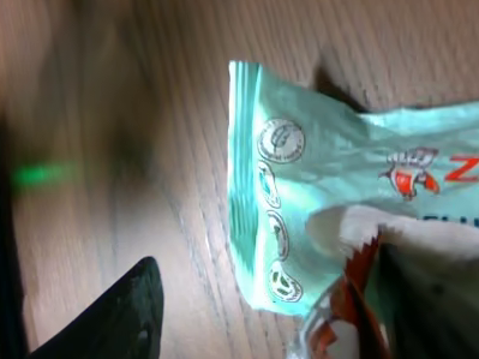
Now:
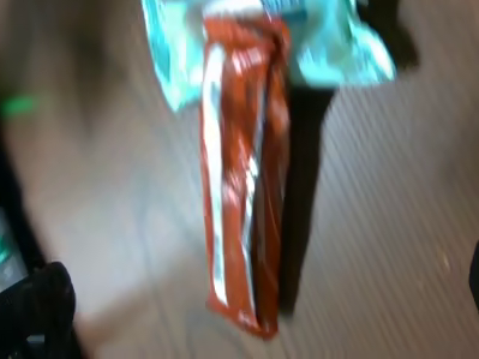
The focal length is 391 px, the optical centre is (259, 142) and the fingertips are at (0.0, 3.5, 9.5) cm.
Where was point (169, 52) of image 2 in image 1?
[258, 225]
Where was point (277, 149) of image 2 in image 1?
out of view
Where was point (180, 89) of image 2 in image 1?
[269, 295]
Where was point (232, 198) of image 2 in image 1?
out of view
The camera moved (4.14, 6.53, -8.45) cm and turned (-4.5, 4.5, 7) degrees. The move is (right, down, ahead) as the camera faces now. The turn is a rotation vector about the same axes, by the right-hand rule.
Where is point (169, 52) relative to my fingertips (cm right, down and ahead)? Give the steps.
Same point in image 1: (258, 225)
Lens distortion: small
Without the rotation = (258, 225) rotated by (4.5, -4.5, -7) degrees = (236, 195)
Shift in y = 195 - 52 = 143 px
Pixels from centre = 195 - 142 = 53 px
Depth = (focal length · move down - pixels from centre · move ahead) / shift = (391 · 6.53 - 53 · (-8.45)) / 143 = (2553.23 - (-447.85)) / 143 = 3001.08 / 143 = 21.0 cm
Right of the camera = (x - centre x) · depth / focal length = (169 - 259) · 21.0 / 391 = -4.8 cm
Down from the camera = (y - centre y) · depth / focal length = (52 - 142) · 21.0 / 391 = -4.8 cm
Offset = (right, down, depth) - fingertips = (-4.8, -4.8, 21.0) - (0.0, 3.5, 9.5) = (-4.8, -8.3, 11.5) cm
Between the fingers? no
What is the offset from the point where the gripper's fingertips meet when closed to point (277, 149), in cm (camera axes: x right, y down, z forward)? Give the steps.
Same point in image 1: out of view, so can't triangulate
Depth ≈ 18.4 cm
Right of the camera = (x - centre x) · depth / focal length = (277 - 259) · 18.4 / 391 = 0.8 cm
Down from the camera = (y - centre y) · depth / focal length = (149 - 142) · 18.4 / 391 = 0.3 cm
Offset = (right, down, depth) - fingertips = (0.8, 0.3, 18.4) - (0.0, 3.5, 9.5) = (0.8, -3.2, 8.9) cm
Between the fingers? no
